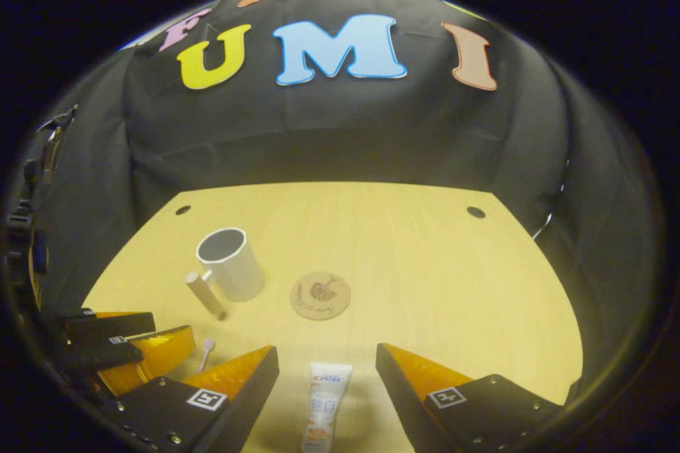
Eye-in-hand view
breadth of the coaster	89 millimeters.
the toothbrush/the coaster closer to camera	The toothbrush.
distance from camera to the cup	306 millimeters.
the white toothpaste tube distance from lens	212 millimeters.
